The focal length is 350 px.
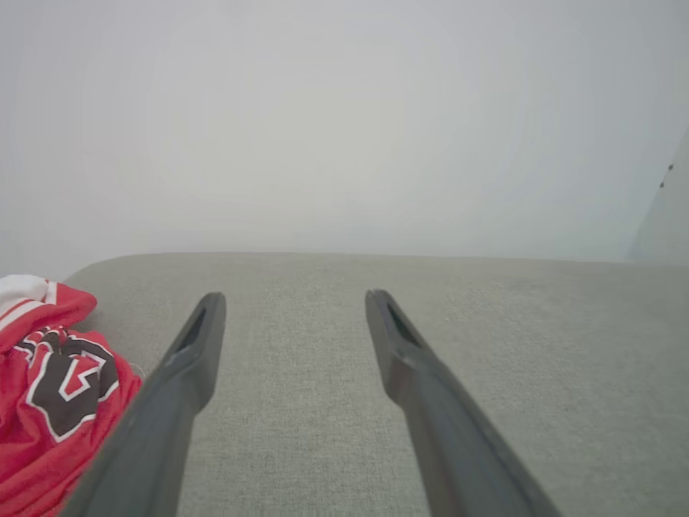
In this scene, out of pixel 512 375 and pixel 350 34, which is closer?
pixel 512 375

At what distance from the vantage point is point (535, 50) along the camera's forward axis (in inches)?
22.78

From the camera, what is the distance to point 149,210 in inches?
22.18

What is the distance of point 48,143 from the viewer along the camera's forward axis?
0.490 m

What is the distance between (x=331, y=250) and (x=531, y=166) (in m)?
0.383

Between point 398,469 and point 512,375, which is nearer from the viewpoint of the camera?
point 398,469

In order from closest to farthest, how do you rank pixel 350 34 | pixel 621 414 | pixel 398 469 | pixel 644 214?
pixel 398 469, pixel 621 414, pixel 350 34, pixel 644 214

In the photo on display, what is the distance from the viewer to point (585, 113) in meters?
0.642

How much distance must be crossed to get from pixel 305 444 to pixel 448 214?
1.736 ft

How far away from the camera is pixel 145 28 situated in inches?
17.77

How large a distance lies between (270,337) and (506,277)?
11.48 inches

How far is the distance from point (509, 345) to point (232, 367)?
24.3 centimetres

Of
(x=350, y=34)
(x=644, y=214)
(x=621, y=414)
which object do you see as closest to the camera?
(x=621, y=414)

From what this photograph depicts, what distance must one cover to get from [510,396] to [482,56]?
1.674ft

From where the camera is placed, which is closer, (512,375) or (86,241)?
(512,375)

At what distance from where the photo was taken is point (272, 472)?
21.7 cm

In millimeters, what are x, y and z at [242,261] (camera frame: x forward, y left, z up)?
(456, 136, -4)

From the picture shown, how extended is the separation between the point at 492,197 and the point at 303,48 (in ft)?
1.371

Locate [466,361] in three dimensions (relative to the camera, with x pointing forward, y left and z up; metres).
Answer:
(0.312, -0.099, -0.086)

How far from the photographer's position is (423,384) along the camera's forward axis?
73 mm

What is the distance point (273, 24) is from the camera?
1.585ft

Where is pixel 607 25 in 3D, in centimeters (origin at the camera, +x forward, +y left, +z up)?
(58.3, -41.5, 36.8)

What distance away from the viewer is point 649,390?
0.302m
